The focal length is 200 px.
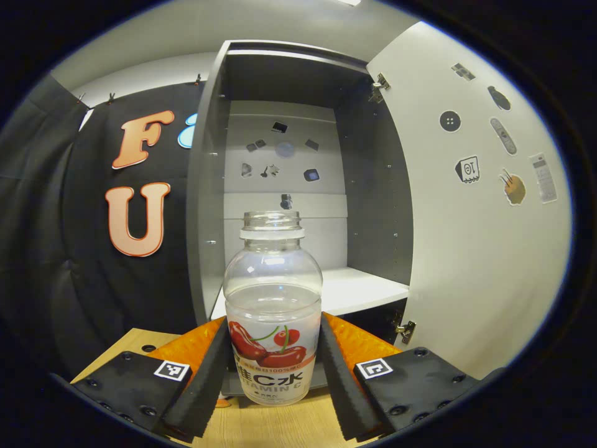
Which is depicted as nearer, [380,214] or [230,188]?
[380,214]

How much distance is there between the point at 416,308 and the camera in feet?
0.929

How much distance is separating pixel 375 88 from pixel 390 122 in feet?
0.431

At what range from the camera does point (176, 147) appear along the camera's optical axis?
0.656 metres

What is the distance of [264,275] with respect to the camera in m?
0.101

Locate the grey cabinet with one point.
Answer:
(205, 186)

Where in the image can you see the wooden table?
(249, 425)

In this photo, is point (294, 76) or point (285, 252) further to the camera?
point (294, 76)

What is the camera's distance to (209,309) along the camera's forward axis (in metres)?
0.231

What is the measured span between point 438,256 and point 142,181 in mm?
941

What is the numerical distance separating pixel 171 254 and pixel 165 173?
14.37 inches

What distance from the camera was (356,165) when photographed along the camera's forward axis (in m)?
0.542

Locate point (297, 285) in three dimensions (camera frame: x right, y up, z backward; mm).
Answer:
(0, -38, -103)

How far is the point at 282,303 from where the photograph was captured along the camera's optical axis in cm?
9.7

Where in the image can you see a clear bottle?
(273, 310)

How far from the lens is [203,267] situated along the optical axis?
0.227m

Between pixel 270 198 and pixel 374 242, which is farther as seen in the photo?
pixel 270 198

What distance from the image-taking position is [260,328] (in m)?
0.091

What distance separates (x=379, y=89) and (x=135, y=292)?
112.1cm

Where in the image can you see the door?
[472,249]

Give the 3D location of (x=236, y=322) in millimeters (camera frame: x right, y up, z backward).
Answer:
(-34, -65, -97)
